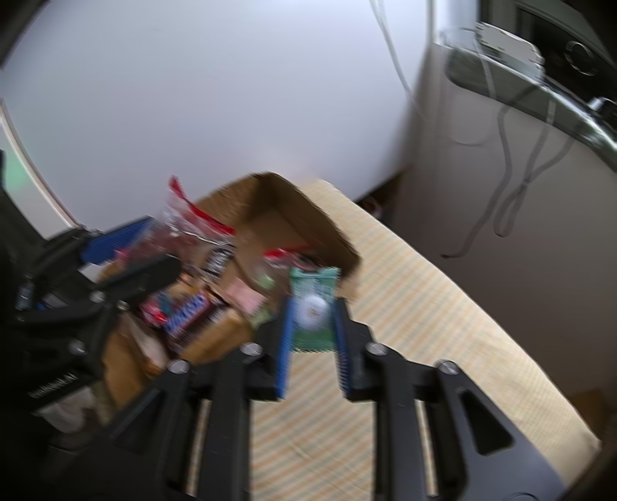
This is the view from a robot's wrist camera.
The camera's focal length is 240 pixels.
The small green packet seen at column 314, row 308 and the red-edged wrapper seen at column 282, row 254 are 4.8 in apart.
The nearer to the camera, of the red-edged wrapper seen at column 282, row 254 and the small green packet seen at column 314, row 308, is the small green packet.
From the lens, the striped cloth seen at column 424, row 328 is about 7.8 in away.
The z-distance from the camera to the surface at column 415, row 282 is 8.9 in.
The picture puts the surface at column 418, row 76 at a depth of 13.6 in.
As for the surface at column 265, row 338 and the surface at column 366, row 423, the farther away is the surface at column 366, row 423.
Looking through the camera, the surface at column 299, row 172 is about 13.4 in away.
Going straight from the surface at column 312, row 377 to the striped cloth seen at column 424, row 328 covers 4.5 in.
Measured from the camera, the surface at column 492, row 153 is 13.4 in away.
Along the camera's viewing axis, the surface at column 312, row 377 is 7.3 in out.
